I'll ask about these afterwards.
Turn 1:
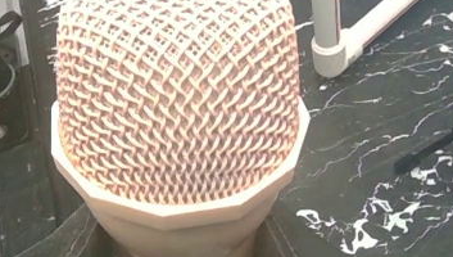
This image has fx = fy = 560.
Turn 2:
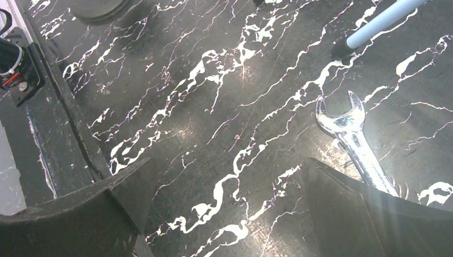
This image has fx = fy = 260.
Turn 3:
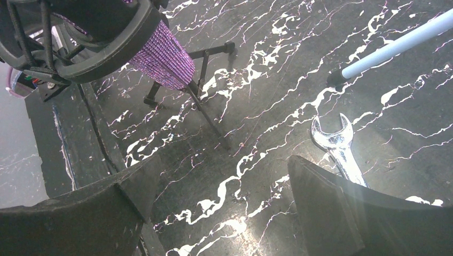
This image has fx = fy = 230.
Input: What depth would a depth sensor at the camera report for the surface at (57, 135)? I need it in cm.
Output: 43.0 cm
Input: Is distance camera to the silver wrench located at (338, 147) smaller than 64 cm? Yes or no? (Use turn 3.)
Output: yes
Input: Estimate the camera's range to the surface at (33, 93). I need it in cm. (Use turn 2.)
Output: 47.8 cm
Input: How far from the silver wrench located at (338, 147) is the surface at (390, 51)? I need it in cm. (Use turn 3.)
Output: 11.1 cm
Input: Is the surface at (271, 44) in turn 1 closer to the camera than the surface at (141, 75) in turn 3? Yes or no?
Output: yes
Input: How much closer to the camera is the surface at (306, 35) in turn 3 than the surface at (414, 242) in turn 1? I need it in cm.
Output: 14.3 cm
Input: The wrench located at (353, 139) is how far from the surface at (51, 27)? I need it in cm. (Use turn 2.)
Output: 58.1 cm
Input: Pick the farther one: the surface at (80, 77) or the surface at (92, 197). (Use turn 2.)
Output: the surface at (80, 77)
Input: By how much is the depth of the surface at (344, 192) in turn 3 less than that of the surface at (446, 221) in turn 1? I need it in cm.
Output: 40.5 cm
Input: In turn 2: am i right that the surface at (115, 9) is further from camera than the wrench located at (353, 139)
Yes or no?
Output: yes
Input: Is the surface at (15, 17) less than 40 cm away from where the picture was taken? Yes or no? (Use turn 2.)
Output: no
